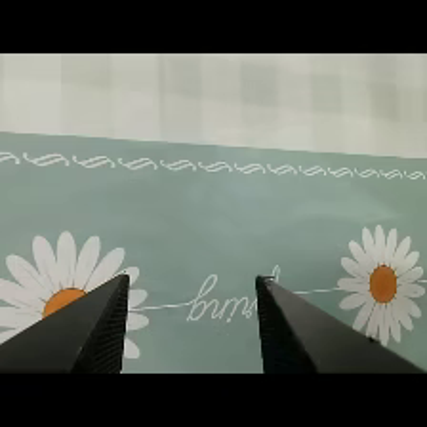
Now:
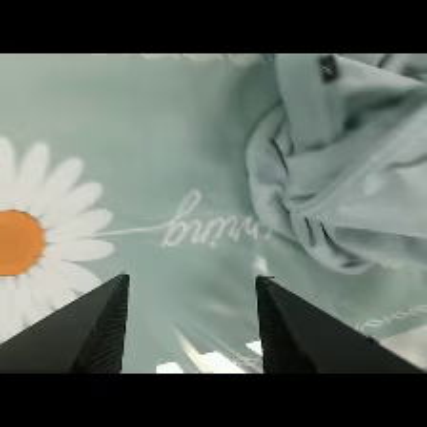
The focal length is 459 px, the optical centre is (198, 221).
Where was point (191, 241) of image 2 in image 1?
[210, 317]
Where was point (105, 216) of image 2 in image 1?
[143, 295]
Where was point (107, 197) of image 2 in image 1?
[144, 279]
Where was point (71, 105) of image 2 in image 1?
[119, 209]
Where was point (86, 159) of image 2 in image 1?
[129, 249]
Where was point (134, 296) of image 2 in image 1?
[163, 362]
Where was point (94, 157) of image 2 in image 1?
[135, 248]
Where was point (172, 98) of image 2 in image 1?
[195, 203]
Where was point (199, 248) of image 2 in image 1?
[217, 323]
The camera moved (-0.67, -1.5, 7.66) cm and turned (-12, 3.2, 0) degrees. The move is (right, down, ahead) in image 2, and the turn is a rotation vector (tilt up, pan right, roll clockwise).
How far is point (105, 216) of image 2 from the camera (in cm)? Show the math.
Match in image 1: (143, 295)
Lens distortion: small
With the camera's turn undone = (143, 295) rotated by (12, -3.2, 0) degrees = (117, 198)
Parallax in y = 198 - 216 = -18 px
Pixels from centre = 198 - 221 = -23 px
Depth = (focal length * move down - pixels from centre * move ahead) / parallax = (459 * (-1.5) - (-23) * 7.66) / (-18) = (-688.5 - (-176.18)) / (-18) = -512.32 / (-18) = 28.5 cm
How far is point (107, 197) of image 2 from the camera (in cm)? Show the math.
Match in image 1: (144, 279)
Lens distortion: small
With the camera's turn undone = (144, 279) rotated by (12, -3.2, 0) degrees = (118, 183)
Parallax in y = 183 - 197 = -14 px
Pixels from centre = 183 - 221 = -38 px
Depth = (focal length * move down - pixels from centre * move ahead) / parallax = (459 * (-1.5) - (-38) * 7.66) / (-14) = (-688.5 - (-291.08)) / (-14) = -397.42 / (-14) = 28.4 cm
